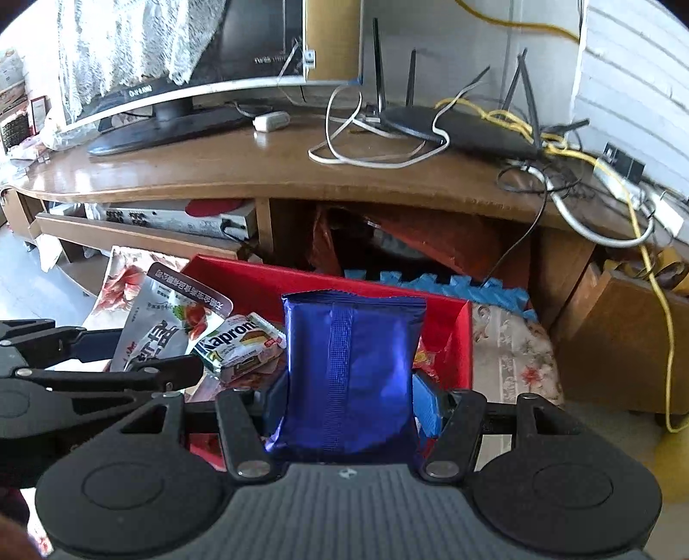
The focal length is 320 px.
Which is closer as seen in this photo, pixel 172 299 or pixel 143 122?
pixel 172 299

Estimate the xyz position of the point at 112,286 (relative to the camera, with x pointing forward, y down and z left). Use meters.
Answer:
(0.374, -0.019, 0.342)

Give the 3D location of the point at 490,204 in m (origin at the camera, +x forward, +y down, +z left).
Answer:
(0.284, -0.094, -0.141)

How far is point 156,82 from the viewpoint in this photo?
1.430 ft

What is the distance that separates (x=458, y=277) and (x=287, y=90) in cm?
56.6

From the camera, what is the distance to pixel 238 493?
0.047 metres

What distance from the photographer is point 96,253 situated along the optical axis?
2.143 feet

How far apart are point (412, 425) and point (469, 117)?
473 mm

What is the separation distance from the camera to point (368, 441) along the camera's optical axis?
4.78 inches

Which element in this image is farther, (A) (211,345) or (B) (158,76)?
(B) (158,76)

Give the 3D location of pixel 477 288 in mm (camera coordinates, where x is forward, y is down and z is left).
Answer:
(380, -14, -163)

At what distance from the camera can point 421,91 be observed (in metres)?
0.526

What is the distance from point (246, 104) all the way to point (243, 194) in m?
0.437

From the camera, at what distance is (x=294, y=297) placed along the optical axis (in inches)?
5.87

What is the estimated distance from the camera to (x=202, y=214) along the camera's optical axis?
38.6 cm

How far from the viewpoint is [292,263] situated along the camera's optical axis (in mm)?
427

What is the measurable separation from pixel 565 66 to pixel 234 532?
2.449 feet

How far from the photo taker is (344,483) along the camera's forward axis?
5.3 cm

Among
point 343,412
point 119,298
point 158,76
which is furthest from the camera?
point 158,76

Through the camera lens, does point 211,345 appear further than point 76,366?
No

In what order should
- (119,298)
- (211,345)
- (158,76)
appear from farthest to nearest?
(158,76) → (119,298) → (211,345)

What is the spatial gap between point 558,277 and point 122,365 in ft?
1.697

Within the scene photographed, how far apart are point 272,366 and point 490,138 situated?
1.277 feet
